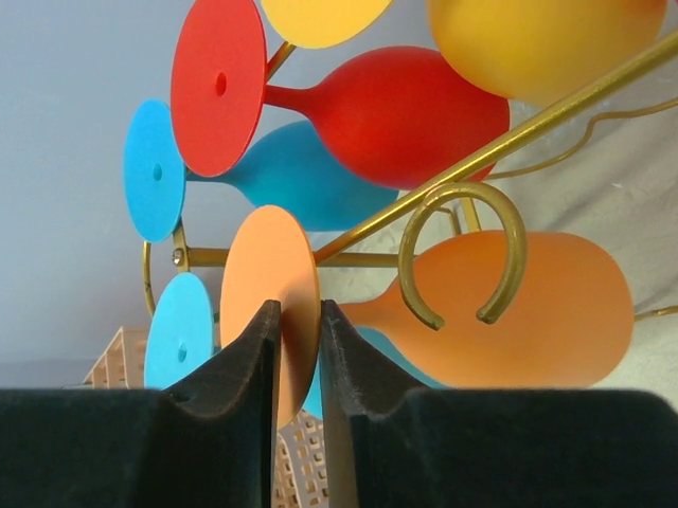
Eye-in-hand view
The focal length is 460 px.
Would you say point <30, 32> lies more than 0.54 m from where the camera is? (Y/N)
N.

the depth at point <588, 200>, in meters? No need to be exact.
Approx. 0.41 m.

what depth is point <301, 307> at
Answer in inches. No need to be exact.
Approx. 5 in.

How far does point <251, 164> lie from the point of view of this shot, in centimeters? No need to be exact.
Approx. 27 cm.

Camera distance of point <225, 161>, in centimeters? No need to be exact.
Approx. 18 cm.

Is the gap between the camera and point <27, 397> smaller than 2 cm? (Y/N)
N.

